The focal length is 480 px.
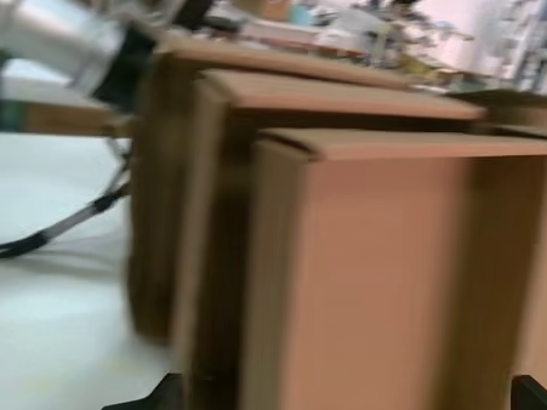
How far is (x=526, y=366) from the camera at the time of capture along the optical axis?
32.1 cm

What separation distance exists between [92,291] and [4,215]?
0.155 m

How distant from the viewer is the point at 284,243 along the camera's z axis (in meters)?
0.210

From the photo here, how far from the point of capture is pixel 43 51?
1.206 ft

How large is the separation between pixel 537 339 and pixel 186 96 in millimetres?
296

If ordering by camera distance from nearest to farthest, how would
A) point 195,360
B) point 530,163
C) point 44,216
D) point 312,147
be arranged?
1. point 312,147
2. point 530,163
3. point 195,360
4. point 44,216

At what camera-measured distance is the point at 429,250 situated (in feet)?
0.997

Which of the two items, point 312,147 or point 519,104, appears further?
point 519,104

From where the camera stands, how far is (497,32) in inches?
227.78

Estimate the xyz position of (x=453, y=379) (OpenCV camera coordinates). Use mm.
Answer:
(136, 132, 353)

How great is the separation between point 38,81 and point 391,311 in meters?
1.419

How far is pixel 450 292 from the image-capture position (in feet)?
1.073

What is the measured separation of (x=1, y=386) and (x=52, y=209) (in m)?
0.249

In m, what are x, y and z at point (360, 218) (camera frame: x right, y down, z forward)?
(0.050, 0.008, 0.267)

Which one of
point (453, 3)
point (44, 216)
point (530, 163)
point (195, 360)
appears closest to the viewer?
point (530, 163)

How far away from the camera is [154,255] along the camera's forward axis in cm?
38.1

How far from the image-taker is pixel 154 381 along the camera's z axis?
377 mm

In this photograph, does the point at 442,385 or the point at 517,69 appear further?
the point at 517,69

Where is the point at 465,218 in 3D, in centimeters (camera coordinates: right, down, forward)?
(13.0, 0.9, 31.3)

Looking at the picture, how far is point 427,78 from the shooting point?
4.537m

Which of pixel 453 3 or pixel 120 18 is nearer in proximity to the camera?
pixel 120 18

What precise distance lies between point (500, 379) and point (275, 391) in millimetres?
187

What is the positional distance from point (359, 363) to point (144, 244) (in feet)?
0.600
